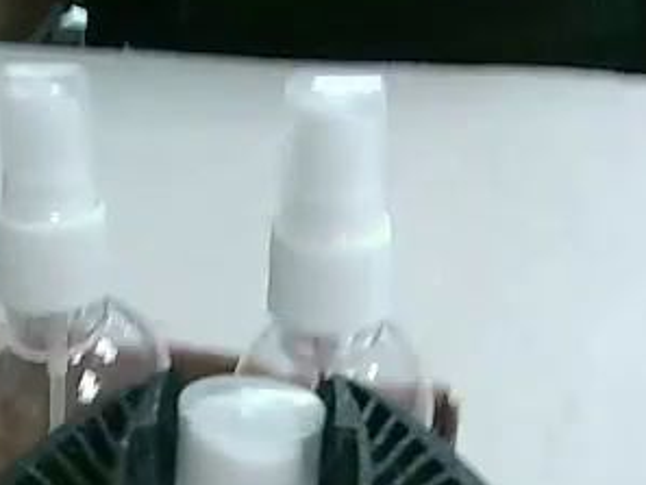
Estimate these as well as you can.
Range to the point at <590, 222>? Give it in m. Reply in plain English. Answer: Around 0.370 metres.
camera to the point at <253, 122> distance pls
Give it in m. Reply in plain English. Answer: The point at <253, 122> sits about 0.429 metres away.
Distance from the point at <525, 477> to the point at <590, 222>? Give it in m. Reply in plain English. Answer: I get 0.117 metres.
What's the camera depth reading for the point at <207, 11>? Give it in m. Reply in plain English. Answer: The camera is 0.625 metres from the point at <207, 11>.
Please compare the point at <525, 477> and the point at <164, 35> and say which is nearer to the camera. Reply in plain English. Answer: That would be the point at <525, 477>.
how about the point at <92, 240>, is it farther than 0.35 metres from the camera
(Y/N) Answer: N
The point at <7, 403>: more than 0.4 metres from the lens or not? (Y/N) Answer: N
